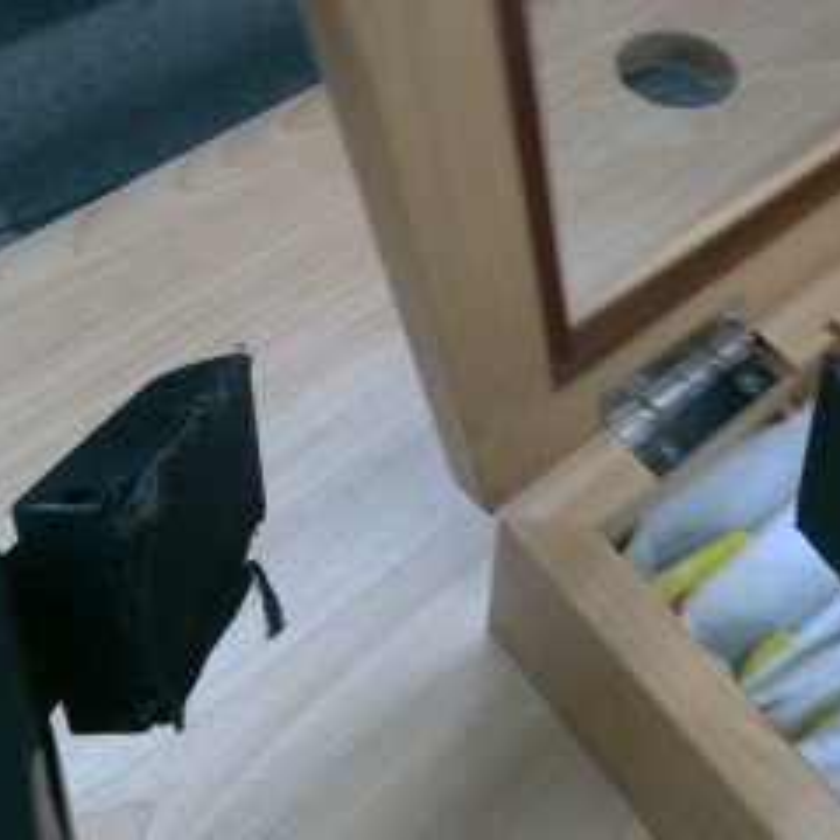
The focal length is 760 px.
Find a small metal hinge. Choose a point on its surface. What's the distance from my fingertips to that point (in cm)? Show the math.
Where the fingertips would meet: pixel (547, 434), depth ≈ 11.2 cm
Small metal hinge: pixel (677, 400), depth ≈ 14.5 cm
Forward = object depth − fingertip depth = 14.5 − 11.2 = 3.3 cm
Right of the fingertips ≈ 2.8 cm
Down from the fingertips ≈ -0.6 cm
Straight-line distance = √(forward² + right² + down²) = √(3.3² + 2.8² + (-0.6)²) = 4.4 cm
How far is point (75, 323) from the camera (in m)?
0.241
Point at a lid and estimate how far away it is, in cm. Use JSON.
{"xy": [579, 208], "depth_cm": 26.9}
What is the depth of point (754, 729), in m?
0.115
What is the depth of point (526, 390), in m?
0.123
